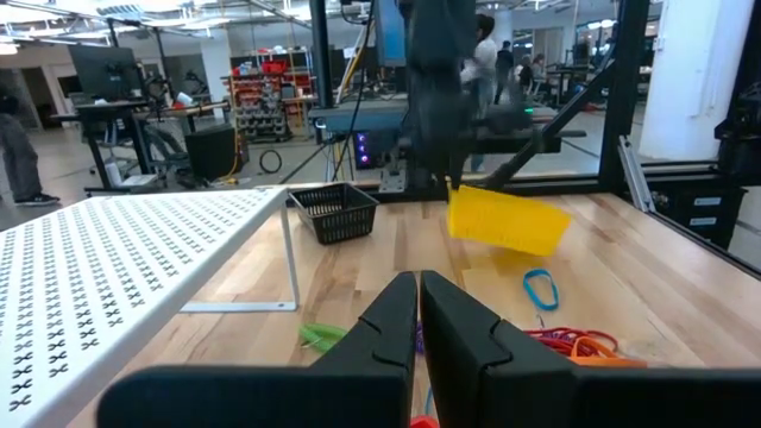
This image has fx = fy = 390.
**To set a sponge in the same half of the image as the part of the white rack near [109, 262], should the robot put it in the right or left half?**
Left

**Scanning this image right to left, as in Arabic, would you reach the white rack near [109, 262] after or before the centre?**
After

